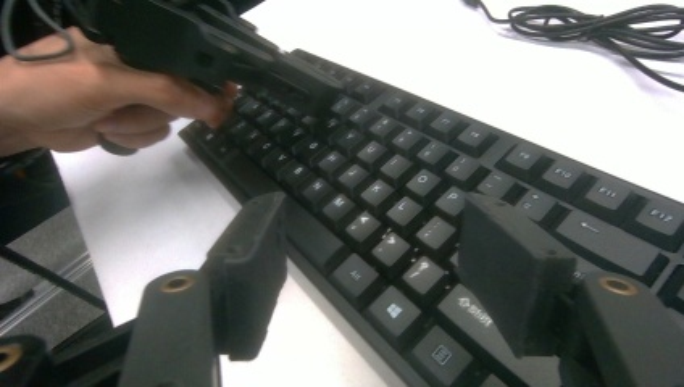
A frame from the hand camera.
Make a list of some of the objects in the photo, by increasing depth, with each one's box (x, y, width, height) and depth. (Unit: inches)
- black keyboard: [181, 50, 503, 337]; 7.3 in
- black coiled cable: [466, 0, 218, 92]; 8.5 in

